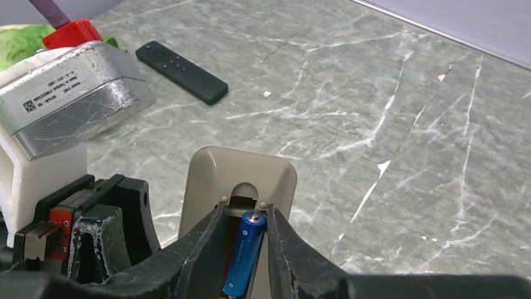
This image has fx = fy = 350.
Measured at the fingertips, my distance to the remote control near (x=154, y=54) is 41 centimeters.
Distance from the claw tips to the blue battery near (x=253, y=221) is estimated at 1 centimeter.
